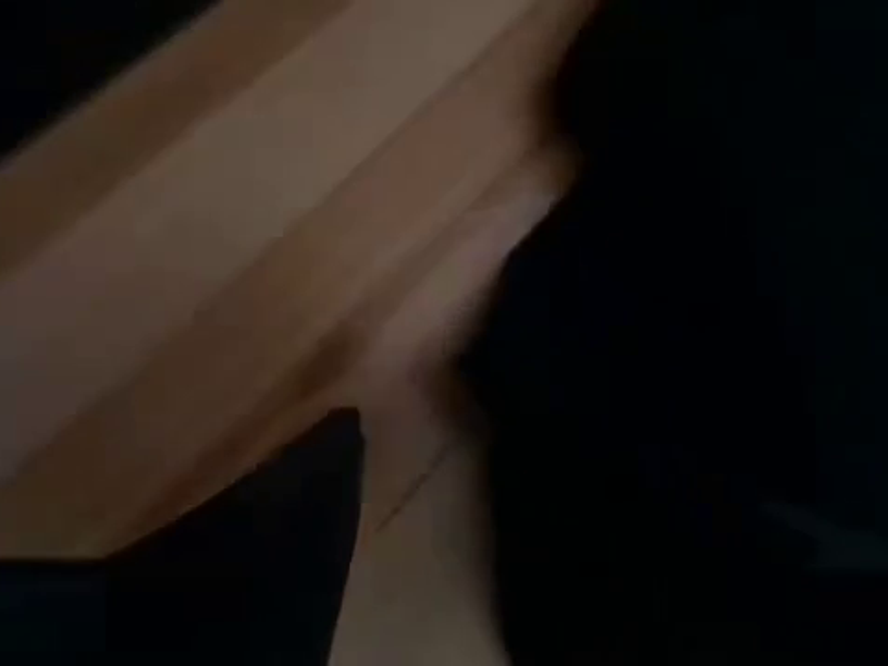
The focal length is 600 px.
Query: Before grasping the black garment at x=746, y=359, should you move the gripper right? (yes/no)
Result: yes
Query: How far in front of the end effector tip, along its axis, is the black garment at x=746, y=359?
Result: I'd say 0.012 meters.
